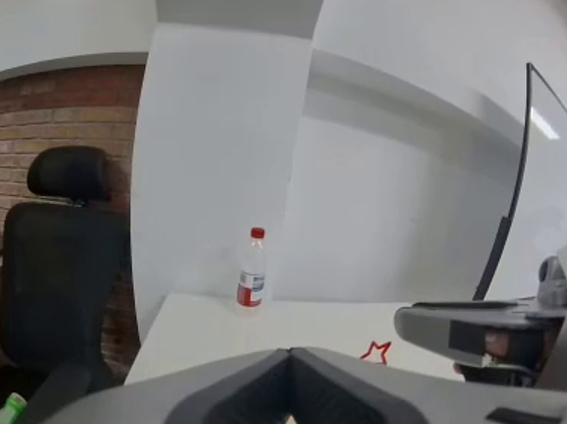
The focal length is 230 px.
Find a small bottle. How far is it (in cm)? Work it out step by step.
Location: (254, 258)
Endpoints: (247, 307), (259, 228)
Span in the image = sqrt((259 - 247)**2 + (307 - 228)**2) = 80 px
Actual span ~ 18.7 cm
Distance = focal length * actual span / span in the image = 230 * 18.7 / 80 = 53.8 cm
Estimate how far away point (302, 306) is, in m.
0.638
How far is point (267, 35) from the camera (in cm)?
43.3
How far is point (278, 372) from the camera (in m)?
0.093
